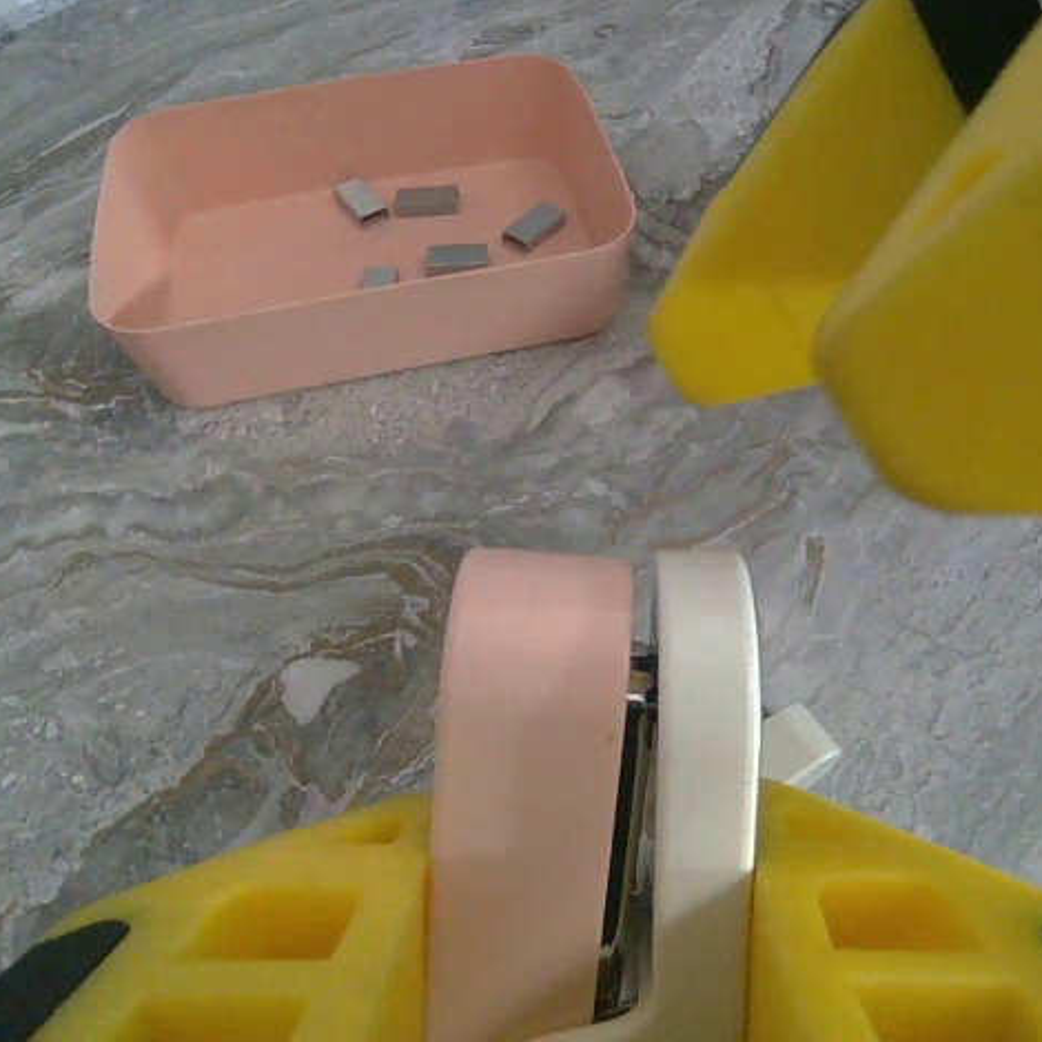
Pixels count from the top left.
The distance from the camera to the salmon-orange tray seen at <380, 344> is 29 cm.
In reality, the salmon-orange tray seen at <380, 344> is 18 cm wide.
